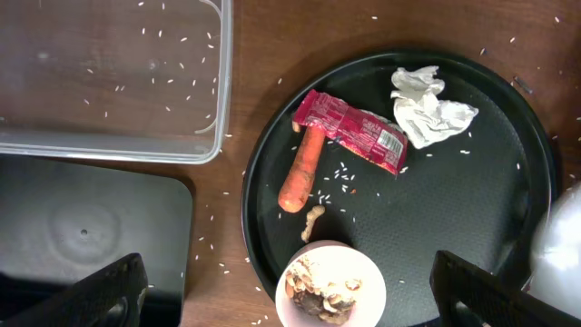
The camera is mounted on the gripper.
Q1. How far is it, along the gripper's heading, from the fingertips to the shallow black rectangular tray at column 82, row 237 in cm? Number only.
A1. 20.3

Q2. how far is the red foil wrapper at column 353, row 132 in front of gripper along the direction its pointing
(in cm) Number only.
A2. 22.2

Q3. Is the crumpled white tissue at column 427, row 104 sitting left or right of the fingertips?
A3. right

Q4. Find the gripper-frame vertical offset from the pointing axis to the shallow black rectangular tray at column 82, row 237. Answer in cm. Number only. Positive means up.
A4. -15.9

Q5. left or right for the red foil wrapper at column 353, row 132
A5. right

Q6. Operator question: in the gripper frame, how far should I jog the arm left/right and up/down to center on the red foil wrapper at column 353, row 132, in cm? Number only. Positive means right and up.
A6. (6.5, -3.4)

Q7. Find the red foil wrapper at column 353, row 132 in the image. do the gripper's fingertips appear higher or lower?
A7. lower

